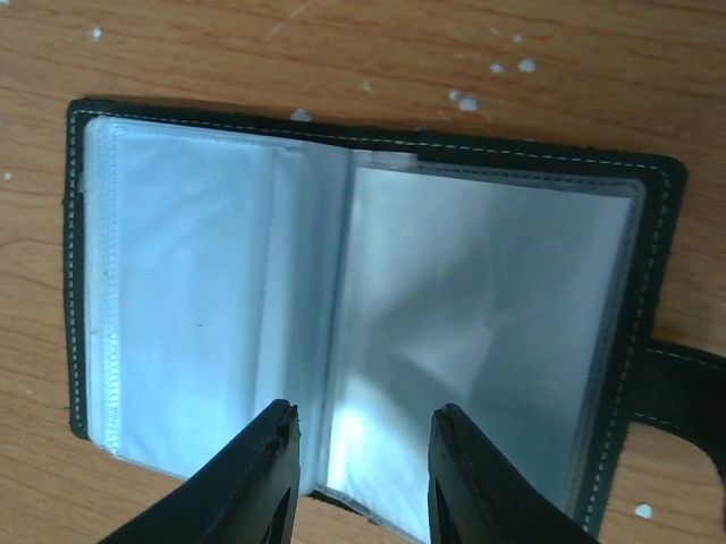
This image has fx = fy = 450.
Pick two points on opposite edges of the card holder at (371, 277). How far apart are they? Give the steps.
Real size ≈ 15.7 cm
Opposite edges: (65, 301), (638, 357)
Size in the image = √((638 − 65)² + (357 − 301)²) = 576 px
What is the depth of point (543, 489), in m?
0.10
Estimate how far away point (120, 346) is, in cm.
12.1
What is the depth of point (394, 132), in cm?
10.6
